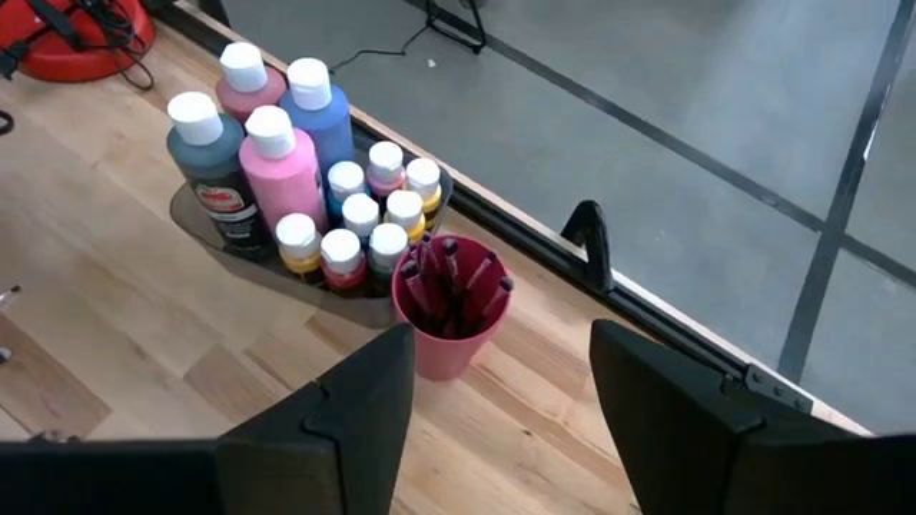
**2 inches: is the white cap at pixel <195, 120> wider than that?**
no

